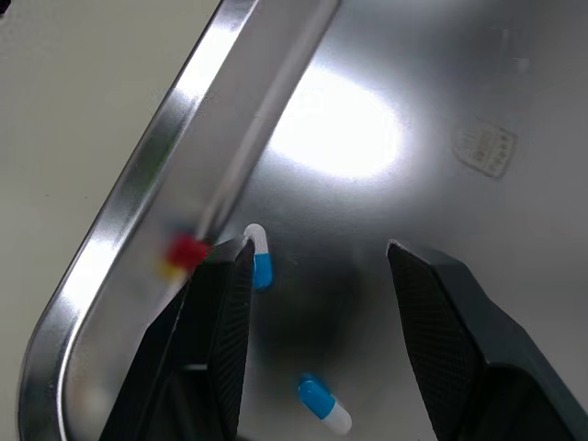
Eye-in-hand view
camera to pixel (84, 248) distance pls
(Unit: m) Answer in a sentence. The depth of pixel (84, 248) is 0.09 m.
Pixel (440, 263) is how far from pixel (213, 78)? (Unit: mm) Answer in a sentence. Between pixel (213, 78) and pixel (440, 263), the distance is 82 mm.
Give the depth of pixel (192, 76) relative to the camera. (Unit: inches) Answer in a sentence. From where the picture was taken, pixel (192, 76) is about 4 in away.
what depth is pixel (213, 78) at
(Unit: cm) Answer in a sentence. The camera is separated from pixel (213, 78) by 11 cm.
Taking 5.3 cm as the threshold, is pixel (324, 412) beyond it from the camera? Yes
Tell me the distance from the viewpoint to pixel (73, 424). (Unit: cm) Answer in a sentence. The distance from the camera to pixel (73, 424) is 10 cm.
